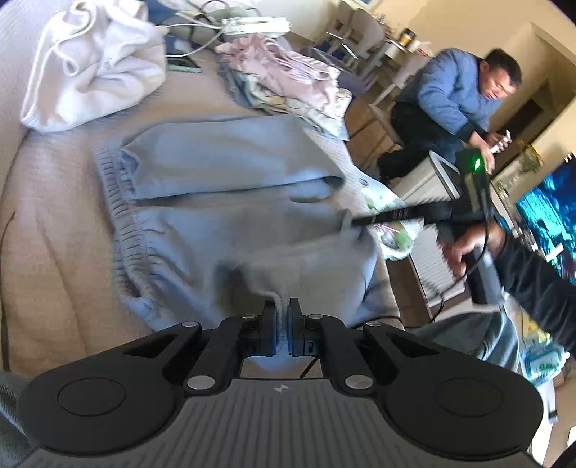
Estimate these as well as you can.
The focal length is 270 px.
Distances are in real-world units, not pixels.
A straight line from the spot at pixel 346,58 to the spot at pixel 147,201 would be 3005 millimeters long.
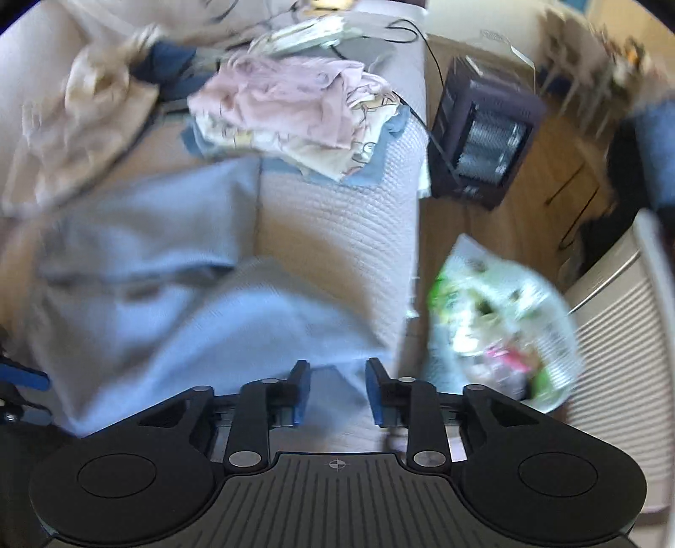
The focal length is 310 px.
A straight line from the spot at pixel 461,529 to the spot at pixel 331,319 would be 195 millimeters long.
